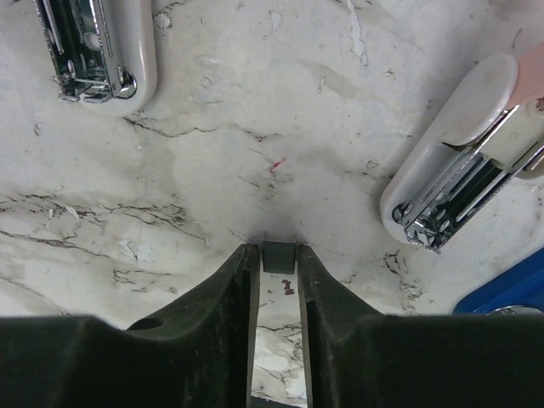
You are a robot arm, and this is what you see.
### Quick one: the point at (431, 116) or the point at (247, 218), which is farther out from the camera? Reply in plain English.
The point at (247, 218) is the more distant one.

### Could you estimate how far the point at (274, 50) is from the camera? Reply in plain English.
Its depth is about 11 cm.

### Give me the range from the camera to the point at (439, 147). Reply in plain English.
It's 11 cm away.

### Say the depth of the point at (377, 159). Reply in plain English.
The depth is 12 cm.

### camera to the point at (207, 43) distance pls
Reply in plain English.
I'd say 11 cm.

### What depth does the camera see the point at (377, 167) at? Reply in plain English.
About 13 cm from the camera.

